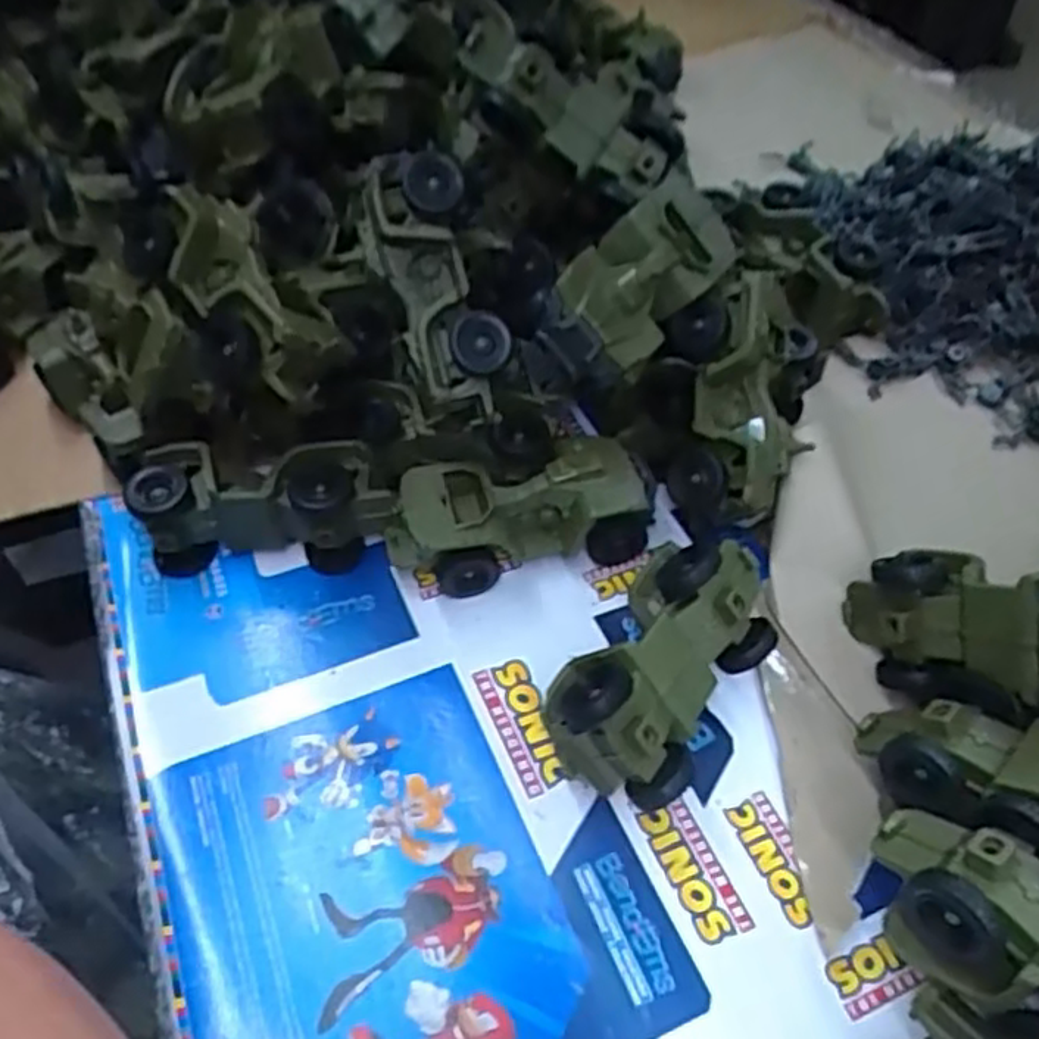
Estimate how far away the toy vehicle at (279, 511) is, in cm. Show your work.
Endpoints: (125, 506), (397, 500)
True span ≈ 20.2 cm
Apparent span = √((397 - 125)² + (506 - 500)²) = 272 px
Focal length ≈ 900 px
Distance = focal length × true span / apparent span = 900 × 20.2 / 272 = 66.8 cm
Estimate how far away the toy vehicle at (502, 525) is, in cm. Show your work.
Endpoints: (384, 541), (646, 492)
True span ≈ 19.6 cm
Apparent span = √((646 - 384)² + (541 - 492)²) = 267 px
Distance = focal length × true span / apparent span = 900 × 19.6 / 267 = 66.1 cm
